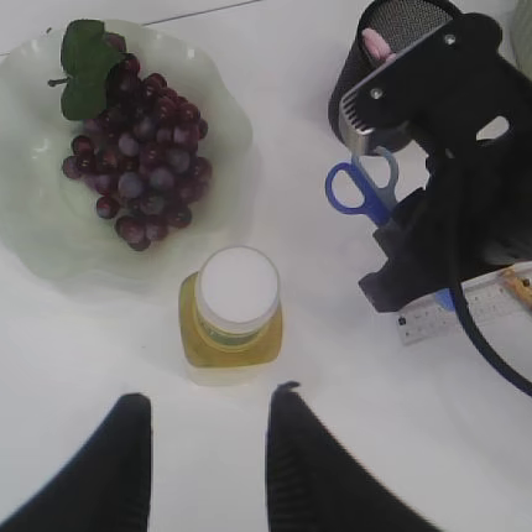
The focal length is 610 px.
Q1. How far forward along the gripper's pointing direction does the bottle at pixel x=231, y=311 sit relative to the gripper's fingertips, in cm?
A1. 15.3 cm or so.

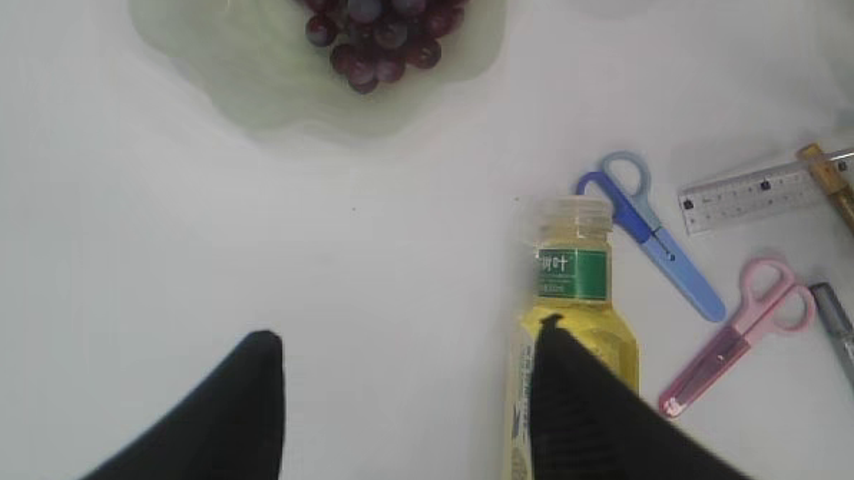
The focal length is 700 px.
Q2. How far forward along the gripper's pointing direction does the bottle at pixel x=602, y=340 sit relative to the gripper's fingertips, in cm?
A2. 22.6 cm or so.

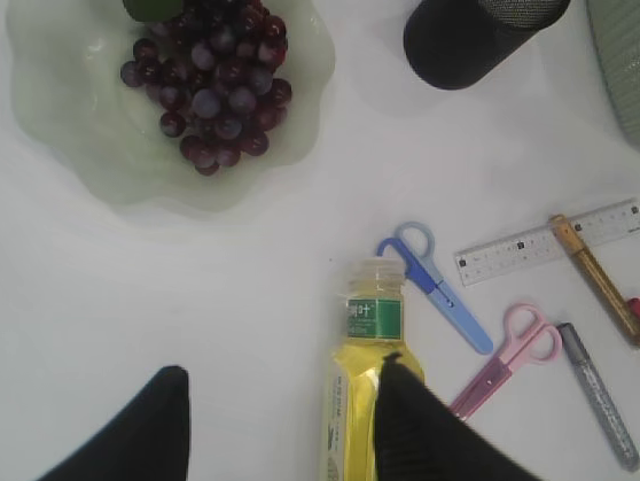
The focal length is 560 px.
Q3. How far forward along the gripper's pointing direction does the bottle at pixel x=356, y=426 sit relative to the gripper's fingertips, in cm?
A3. 21.4 cm or so.

